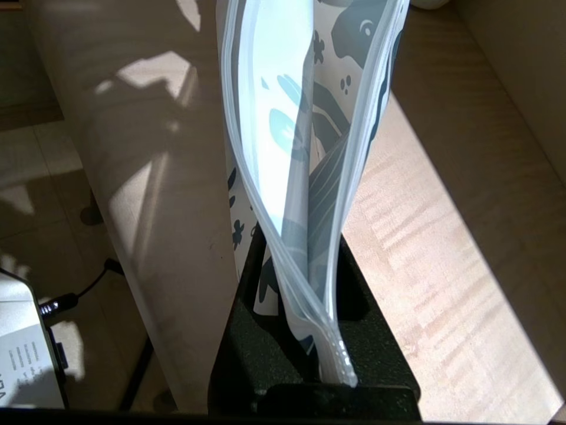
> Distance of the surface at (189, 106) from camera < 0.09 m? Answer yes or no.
No
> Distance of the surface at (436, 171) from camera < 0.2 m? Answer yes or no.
No
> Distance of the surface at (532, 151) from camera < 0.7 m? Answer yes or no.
Yes
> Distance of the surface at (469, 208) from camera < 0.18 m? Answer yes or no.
No
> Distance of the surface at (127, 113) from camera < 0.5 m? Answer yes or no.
Yes
